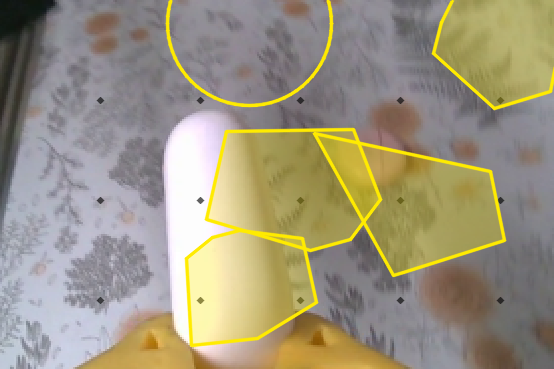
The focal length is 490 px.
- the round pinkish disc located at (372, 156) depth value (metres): 0.341
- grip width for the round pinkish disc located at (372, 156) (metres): 0.050
